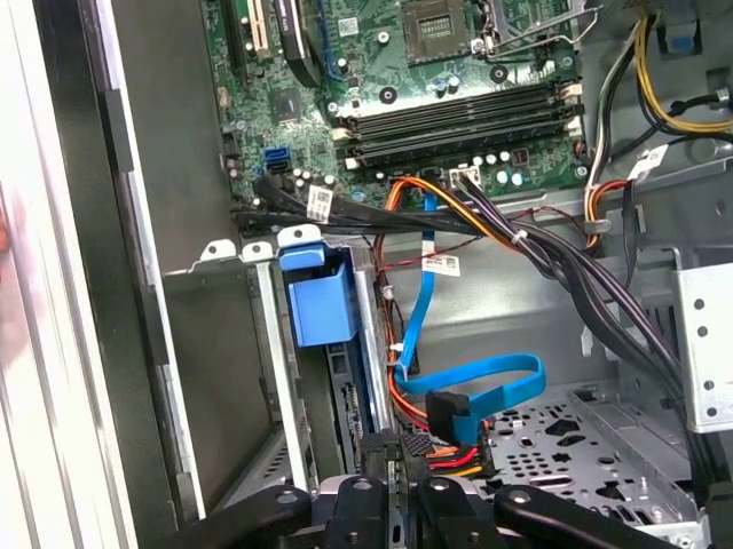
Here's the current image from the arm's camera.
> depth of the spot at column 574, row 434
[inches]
10.7 inches
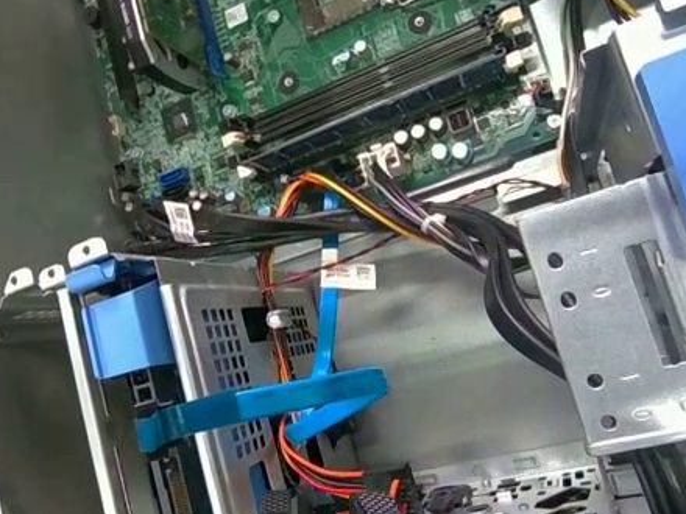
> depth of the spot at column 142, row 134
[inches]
14.7 inches
